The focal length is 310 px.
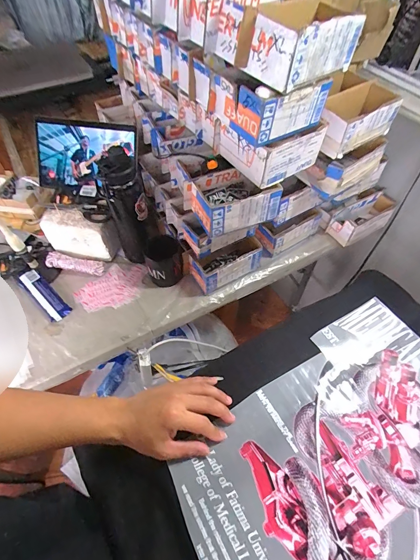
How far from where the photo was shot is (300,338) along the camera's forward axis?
508 mm

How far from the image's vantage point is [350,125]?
56.5 cm

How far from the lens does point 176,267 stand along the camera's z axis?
0.745 meters

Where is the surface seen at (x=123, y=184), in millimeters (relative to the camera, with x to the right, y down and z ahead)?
(-167, -185, 609)

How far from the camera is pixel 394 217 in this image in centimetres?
79.6

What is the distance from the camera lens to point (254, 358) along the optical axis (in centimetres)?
48.9

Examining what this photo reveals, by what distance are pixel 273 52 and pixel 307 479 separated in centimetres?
57.7

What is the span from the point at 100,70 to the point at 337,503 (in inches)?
65.05

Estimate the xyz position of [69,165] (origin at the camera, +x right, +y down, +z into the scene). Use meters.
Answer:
(-0.347, -0.282, 0.784)

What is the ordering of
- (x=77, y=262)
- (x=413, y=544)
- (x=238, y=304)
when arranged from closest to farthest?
(x=413, y=544)
(x=77, y=262)
(x=238, y=304)

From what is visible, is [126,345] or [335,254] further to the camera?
[335,254]

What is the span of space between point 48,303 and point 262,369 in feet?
1.665

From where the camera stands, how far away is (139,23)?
631 mm

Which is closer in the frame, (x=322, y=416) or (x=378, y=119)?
(x=322, y=416)

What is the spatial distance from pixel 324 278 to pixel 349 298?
59.4cm

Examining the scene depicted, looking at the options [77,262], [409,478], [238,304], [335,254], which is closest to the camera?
[409,478]

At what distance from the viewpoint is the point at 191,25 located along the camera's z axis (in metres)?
0.528

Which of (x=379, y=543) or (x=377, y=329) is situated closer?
(x=379, y=543)

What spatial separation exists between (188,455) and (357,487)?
22.2cm

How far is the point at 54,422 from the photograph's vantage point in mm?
364

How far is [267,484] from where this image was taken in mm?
392

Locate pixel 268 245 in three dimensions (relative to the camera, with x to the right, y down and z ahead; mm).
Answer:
(149, -88, 787)

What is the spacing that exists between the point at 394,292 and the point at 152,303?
49.5cm
